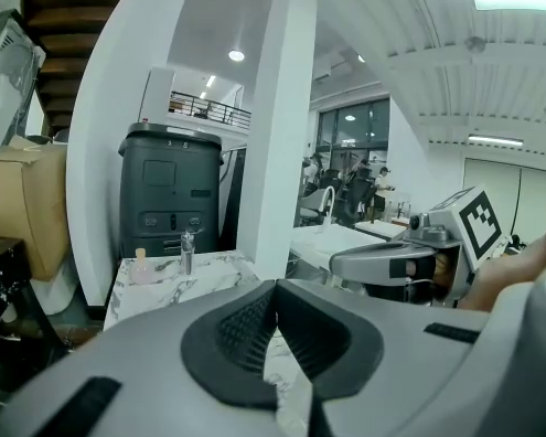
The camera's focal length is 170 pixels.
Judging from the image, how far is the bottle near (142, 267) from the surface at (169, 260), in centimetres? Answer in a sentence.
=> They're about 10 cm apart.
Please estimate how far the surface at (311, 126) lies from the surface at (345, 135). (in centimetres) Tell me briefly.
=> 162 cm
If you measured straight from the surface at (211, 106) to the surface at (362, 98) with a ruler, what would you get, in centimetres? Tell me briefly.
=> Somewhere around 533 cm.
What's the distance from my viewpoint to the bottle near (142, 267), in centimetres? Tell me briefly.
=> Maybe 46 cm.
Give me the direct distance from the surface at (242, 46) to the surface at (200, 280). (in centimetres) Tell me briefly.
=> Roughly 602 cm in a straight line.
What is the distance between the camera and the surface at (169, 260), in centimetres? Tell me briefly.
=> About 54 cm from the camera.
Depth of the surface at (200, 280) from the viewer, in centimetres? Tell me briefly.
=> Maybe 55 cm.
